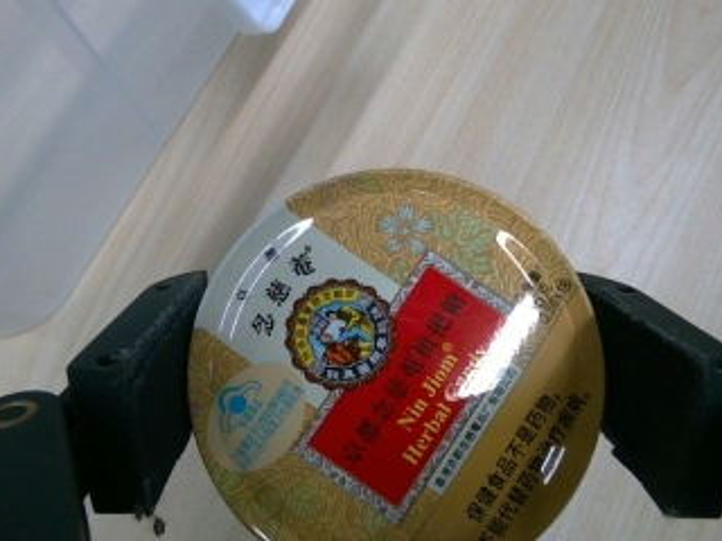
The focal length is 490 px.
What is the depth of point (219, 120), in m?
0.188
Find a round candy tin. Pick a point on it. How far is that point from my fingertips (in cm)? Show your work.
Where the fingertips would meet: at (384, 303), depth ≈ 11.4 cm
Round candy tin: at (393, 377), depth ≈ 7.7 cm
Ahead = object depth − fingertip depth = 7.7 − 11.4 = -3.7 cm
Right of the fingertips ≈ -0.2 cm
Down from the fingertips ≈ 0.9 cm
Straight-line distance = √(ahead² + right² + down²) = √((-3.7)² + (-0.2)² + 0.9²) = 3.8 cm
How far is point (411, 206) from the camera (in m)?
0.080
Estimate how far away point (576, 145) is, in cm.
18.4
